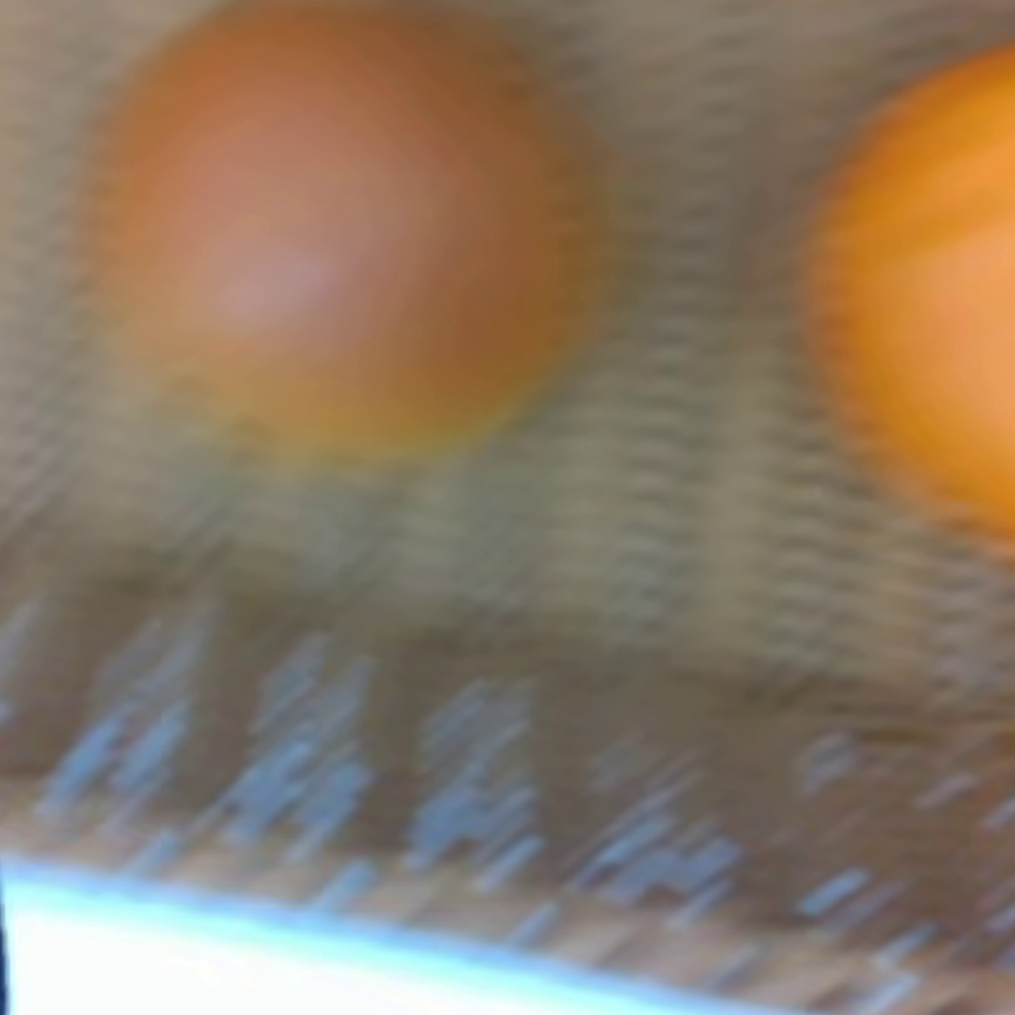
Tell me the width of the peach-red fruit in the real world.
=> 2.7 inches.
